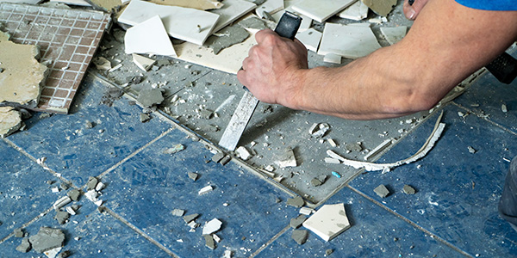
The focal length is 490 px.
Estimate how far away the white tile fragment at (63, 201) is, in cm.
196.9
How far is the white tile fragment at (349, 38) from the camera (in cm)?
283.6
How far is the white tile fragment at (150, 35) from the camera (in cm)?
280.7
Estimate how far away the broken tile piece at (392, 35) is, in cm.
291.6
